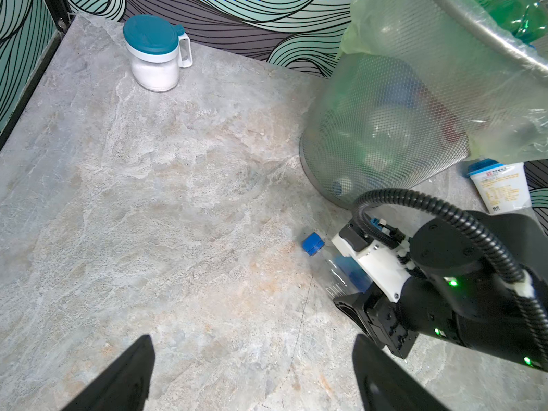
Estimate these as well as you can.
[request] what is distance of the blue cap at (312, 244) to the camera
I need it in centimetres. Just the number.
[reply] 37.6
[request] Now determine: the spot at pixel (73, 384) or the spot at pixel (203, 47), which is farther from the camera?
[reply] spot at pixel (203, 47)
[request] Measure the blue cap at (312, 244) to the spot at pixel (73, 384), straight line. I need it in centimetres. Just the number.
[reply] 34.0
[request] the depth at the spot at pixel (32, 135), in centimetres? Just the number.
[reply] 31.6
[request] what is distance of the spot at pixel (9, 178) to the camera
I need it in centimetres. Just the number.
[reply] 28.4
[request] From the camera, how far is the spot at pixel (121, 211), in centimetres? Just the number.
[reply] 31.7
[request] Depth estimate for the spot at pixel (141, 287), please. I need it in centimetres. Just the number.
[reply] 28.7
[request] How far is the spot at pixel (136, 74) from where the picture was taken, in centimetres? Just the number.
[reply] 39.8
